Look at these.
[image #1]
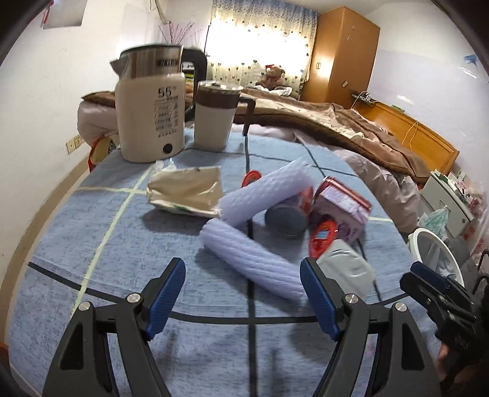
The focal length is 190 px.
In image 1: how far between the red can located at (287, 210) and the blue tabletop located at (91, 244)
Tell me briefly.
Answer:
About 0.22 meters, straight-line.
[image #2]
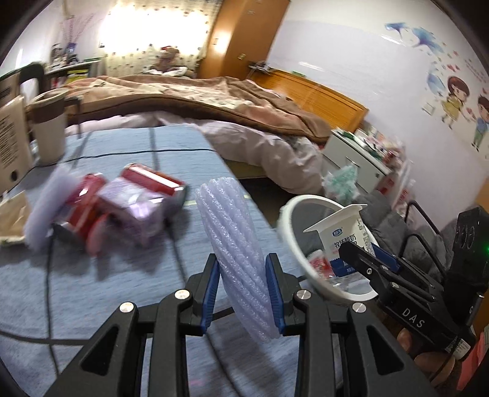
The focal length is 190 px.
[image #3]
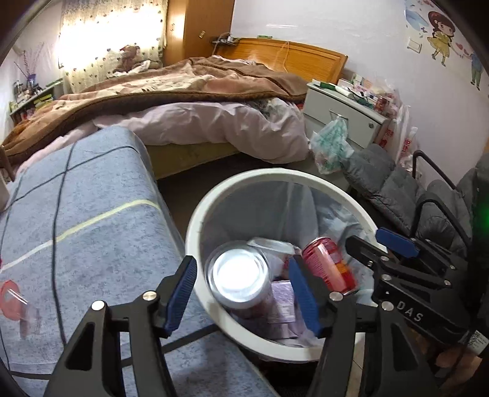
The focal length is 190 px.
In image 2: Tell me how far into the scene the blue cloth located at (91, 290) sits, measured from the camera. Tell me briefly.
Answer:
Around 0.13 meters.
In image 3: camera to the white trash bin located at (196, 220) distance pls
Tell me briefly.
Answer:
That's 0.19 meters.
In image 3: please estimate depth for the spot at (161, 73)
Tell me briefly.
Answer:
It's about 1.26 meters away.
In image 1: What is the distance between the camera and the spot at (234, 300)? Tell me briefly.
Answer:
It's about 0.15 meters away.
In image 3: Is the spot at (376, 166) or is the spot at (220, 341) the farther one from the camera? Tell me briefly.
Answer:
The farther one is the spot at (376, 166).
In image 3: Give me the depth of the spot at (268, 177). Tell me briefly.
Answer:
It's about 0.26 meters away.
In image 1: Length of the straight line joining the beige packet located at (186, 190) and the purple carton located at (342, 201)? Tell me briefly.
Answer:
approx 0.19 meters
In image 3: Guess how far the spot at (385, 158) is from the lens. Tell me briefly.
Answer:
I'd estimate 0.53 meters.
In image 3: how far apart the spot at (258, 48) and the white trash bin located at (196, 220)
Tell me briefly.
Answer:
roughly 1.73 meters
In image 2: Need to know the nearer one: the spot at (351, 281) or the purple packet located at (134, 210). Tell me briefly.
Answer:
It's the purple packet located at (134, 210).
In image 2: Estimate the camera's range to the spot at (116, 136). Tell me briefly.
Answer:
About 0.32 meters.
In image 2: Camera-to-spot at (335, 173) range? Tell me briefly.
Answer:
Roughly 0.91 meters.
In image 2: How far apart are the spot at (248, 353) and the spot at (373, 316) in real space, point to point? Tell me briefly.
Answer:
0.13 meters or so.
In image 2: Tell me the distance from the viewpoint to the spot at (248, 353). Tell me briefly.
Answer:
It's 0.14 meters away.
